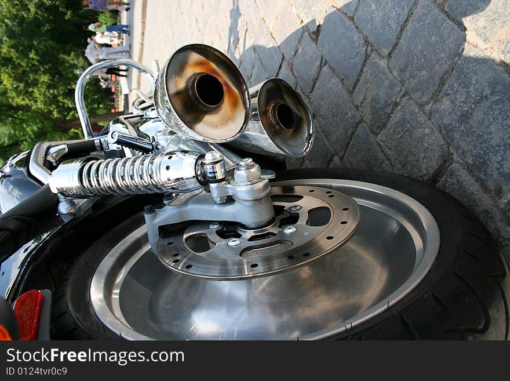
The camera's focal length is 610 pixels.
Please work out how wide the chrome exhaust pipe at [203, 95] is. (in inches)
~4.6 inches
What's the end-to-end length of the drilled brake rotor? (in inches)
~10.0 inches
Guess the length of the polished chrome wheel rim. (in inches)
~17.2 inches
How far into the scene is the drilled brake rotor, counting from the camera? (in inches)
~29.8 inches
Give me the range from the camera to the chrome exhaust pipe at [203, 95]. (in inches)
~32.0 inches
